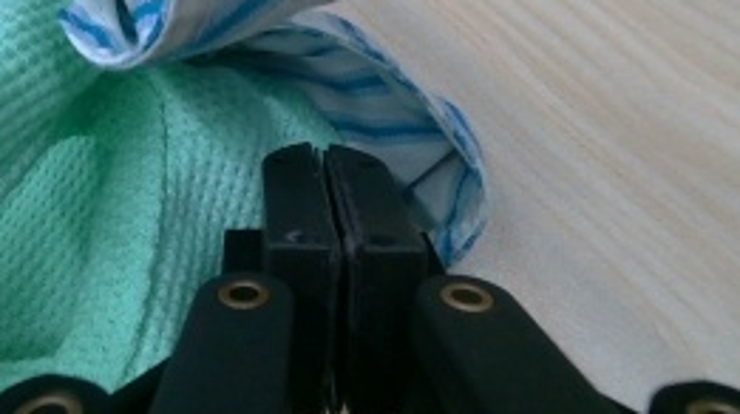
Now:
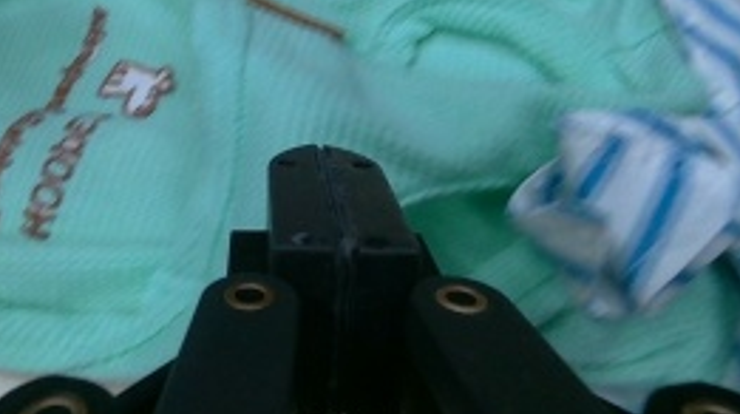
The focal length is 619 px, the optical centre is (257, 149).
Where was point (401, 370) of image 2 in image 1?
on the gripper
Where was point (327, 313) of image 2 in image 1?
on the gripper
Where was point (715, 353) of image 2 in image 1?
out of view
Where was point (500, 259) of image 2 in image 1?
out of view
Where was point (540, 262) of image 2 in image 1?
out of view
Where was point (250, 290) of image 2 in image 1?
on the gripper
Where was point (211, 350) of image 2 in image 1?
on the gripper
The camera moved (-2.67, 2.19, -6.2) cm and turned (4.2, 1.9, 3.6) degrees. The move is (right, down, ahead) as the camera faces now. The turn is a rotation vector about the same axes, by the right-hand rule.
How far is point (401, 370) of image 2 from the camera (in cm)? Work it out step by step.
Same point in image 1: it moves with the camera, so can't triangulate
Depth by eye ≈ 7.5 cm
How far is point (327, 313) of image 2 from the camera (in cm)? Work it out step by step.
Same point in image 1: it moves with the camera, so can't triangulate
Depth by eye ≈ 7.6 cm
